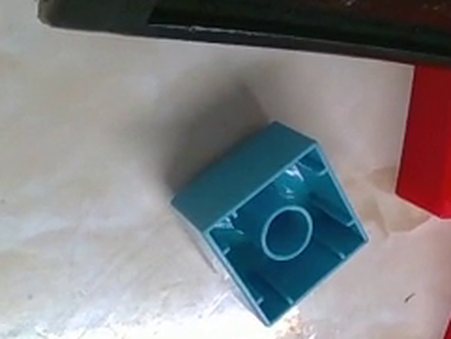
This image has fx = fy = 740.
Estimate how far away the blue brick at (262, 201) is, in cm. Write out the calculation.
Actual size ≈ 3.7 cm
Opposite edges: (223, 155), (327, 278)
Size in the image = √((327 − 223)² + (278 − 155)²) = 161 px
Depth = focal length × actual size ÷ size in the image = 740 × 3.7 ÷ 161 = 17.0 cm
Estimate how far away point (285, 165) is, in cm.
15.8
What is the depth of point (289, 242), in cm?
16.8
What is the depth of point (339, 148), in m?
0.19
